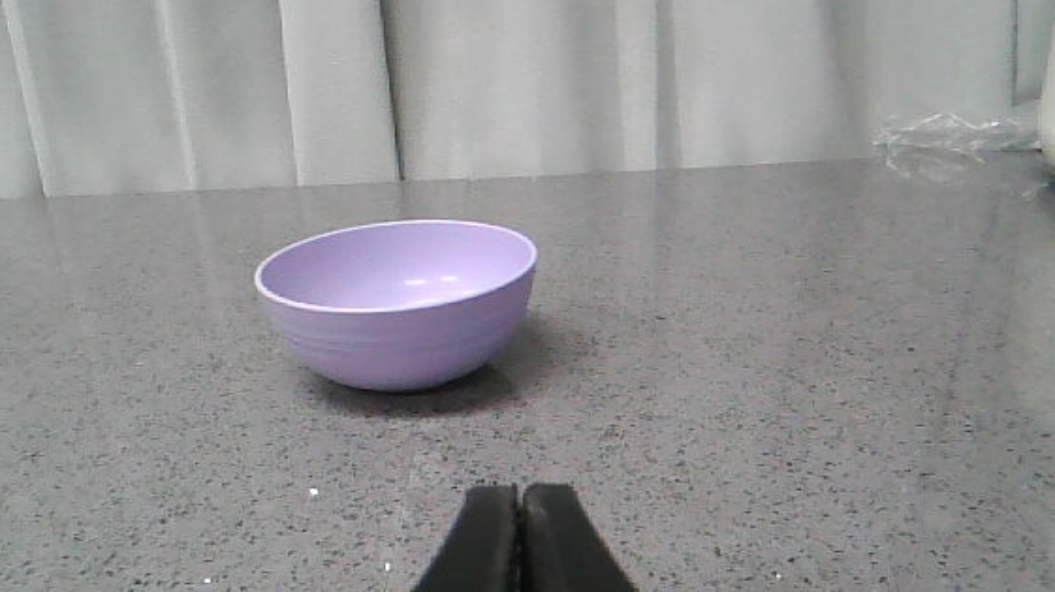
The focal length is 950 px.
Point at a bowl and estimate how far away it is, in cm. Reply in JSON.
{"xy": [354, 322], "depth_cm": 38.8}
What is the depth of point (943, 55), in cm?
84.8
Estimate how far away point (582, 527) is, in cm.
10.6
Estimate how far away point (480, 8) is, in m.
0.824
